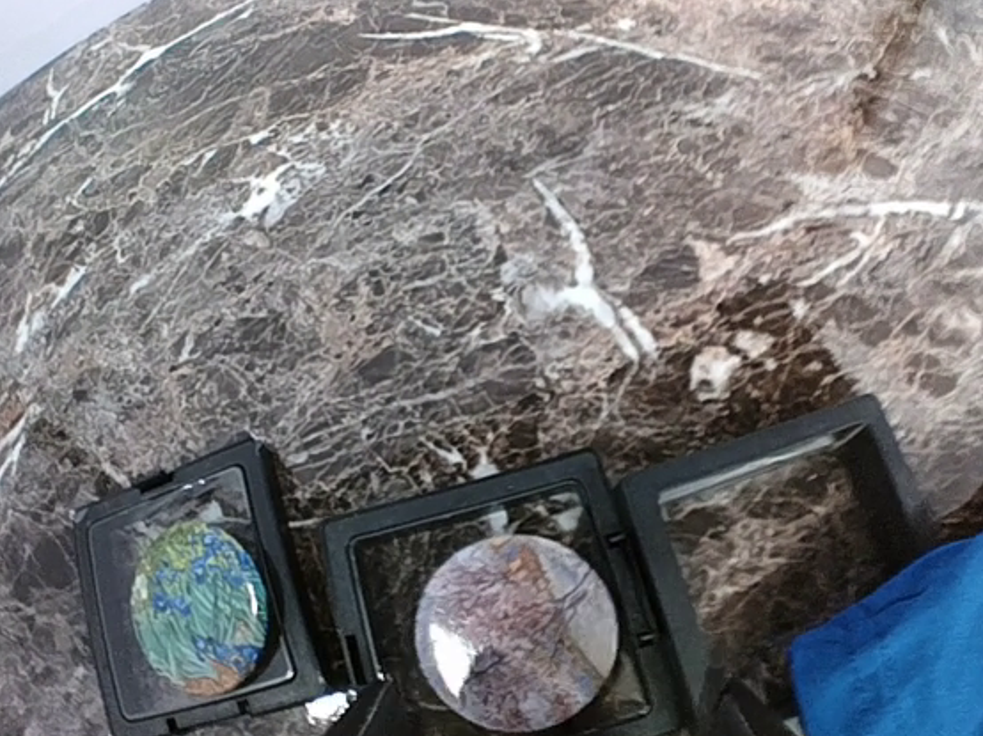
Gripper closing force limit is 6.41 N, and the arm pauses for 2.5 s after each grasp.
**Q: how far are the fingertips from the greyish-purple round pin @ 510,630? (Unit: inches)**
1.3 inches

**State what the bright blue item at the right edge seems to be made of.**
Fabric

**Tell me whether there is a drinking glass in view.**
No, there isn't.

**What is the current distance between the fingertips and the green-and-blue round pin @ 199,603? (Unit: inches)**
3.6 inches

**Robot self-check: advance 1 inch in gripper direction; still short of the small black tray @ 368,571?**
yes

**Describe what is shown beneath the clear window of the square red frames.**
The frames are black, not red, and they hold round, patterned discs.

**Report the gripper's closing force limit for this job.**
The gripper's closing force limit is 6.41 N.

